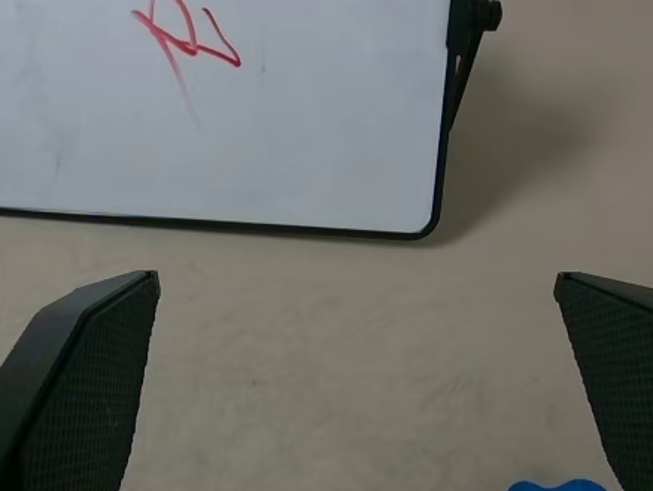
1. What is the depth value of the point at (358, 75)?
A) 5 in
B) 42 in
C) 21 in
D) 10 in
D
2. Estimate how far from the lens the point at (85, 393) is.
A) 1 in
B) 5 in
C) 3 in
C
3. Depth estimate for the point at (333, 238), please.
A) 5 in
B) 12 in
B
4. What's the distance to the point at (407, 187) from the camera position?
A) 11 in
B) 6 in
A
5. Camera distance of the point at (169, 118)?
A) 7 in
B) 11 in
B
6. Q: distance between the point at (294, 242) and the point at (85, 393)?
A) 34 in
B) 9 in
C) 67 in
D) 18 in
B
